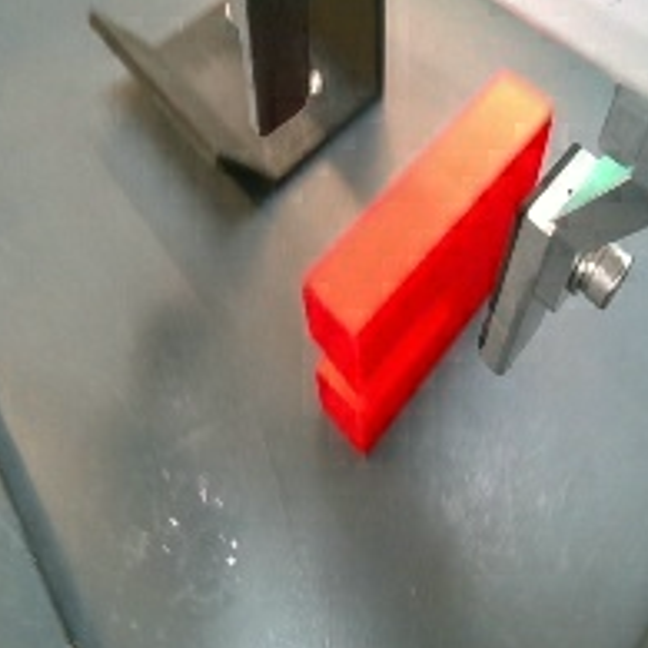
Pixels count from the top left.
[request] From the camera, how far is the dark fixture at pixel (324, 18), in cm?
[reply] Roughly 28.4 centimetres.
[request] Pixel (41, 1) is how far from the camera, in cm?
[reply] Roughly 35.7 centimetres.
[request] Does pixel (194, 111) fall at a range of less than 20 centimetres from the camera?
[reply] No.
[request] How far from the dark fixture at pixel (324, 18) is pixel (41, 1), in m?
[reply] Roughly 0.210 metres.
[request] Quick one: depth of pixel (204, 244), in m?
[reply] Roughly 0.253 metres.
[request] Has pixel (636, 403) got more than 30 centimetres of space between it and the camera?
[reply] No.
